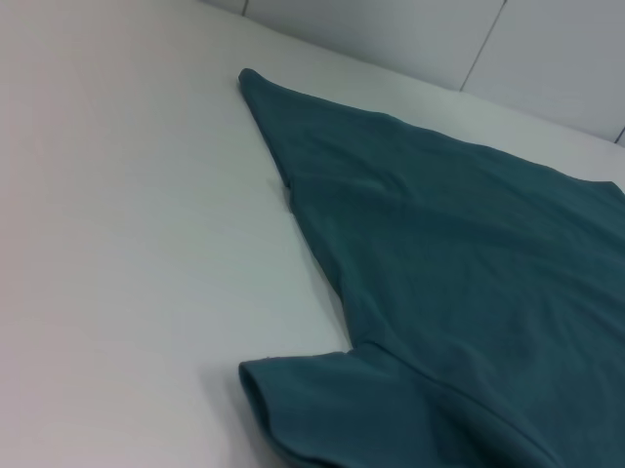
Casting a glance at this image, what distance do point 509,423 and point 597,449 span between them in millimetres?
48

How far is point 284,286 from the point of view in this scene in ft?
1.078

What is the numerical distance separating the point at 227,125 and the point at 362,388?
0.988 feet

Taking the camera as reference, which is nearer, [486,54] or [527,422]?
[527,422]

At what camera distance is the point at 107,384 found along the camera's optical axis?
0.749 ft

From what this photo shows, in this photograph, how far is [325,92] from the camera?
0.723 meters

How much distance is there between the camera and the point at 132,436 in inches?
8.39

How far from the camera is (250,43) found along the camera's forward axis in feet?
2.569

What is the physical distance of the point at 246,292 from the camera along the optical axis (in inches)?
12.22

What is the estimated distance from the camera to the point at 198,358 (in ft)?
0.842

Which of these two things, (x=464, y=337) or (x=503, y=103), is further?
(x=503, y=103)

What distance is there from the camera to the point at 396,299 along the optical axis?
0.357 metres

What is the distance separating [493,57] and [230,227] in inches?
32.06

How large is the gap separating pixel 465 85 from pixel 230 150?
691mm

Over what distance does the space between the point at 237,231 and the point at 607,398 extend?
0.773 feet

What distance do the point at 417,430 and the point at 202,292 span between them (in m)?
0.121

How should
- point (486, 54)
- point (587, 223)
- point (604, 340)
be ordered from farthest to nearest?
1. point (486, 54)
2. point (587, 223)
3. point (604, 340)

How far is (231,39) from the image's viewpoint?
2.518 ft

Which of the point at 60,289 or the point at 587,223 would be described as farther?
the point at 587,223

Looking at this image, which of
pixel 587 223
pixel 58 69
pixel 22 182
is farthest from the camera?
pixel 587 223

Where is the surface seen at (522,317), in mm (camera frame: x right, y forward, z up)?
(143, 395, -52)

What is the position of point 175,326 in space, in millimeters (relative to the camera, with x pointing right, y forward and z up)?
(-59, 269, -40)

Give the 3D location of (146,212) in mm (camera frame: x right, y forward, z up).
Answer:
(-91, 343, 15)
